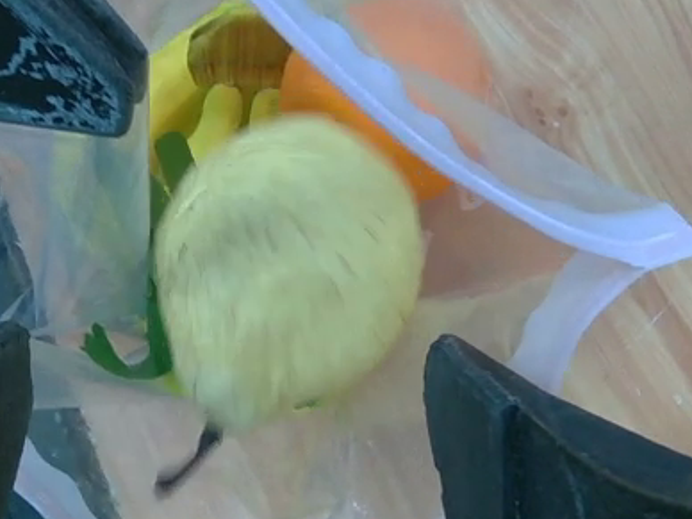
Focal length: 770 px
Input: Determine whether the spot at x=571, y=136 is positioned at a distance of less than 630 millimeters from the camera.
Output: yes
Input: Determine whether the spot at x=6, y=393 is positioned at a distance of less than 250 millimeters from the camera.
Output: yes
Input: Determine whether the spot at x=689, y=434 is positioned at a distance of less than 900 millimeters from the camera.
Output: yes
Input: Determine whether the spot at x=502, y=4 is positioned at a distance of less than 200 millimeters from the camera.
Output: no
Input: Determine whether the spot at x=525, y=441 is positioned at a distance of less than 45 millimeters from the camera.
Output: no
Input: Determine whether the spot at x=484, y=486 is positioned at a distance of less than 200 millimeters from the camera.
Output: yes
